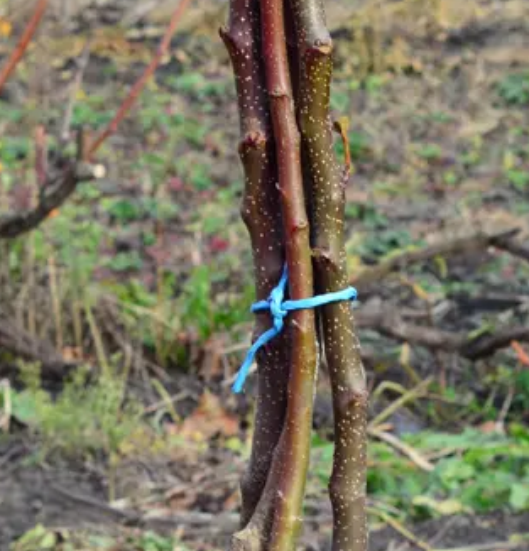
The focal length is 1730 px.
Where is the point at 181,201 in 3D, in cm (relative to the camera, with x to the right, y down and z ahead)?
(-30, -27, 629)

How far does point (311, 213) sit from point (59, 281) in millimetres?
3250

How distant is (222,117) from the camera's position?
7.17 metres

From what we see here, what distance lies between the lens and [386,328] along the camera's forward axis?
468 centimetres

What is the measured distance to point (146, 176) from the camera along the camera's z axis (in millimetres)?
6592

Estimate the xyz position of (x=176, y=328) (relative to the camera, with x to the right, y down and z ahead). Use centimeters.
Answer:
(-25, 15, 487)

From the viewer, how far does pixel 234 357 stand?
4801 mm

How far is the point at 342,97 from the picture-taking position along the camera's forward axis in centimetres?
739

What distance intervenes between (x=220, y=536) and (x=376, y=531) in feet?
1.17

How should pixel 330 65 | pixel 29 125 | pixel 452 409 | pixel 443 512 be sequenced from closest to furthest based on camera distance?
pixel 330 65
pixel 443 512
pixel 452 409
pixel 29 125

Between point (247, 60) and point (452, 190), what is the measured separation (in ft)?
15.9

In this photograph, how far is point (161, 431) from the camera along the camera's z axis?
4.45 m

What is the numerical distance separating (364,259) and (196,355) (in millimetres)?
1105

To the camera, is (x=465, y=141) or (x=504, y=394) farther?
(x=465, y=141)

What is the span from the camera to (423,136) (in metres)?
7.12

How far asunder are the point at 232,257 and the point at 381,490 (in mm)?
1672

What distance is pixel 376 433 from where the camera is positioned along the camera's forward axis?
14.2 feet

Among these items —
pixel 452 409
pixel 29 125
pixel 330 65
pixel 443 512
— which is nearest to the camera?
pixel 330 65

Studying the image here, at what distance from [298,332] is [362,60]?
19.8 ft

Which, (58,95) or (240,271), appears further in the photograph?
(58,95)

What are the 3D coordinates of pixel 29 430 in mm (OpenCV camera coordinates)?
(-605, 398, 4445)

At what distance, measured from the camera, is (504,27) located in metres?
8.24
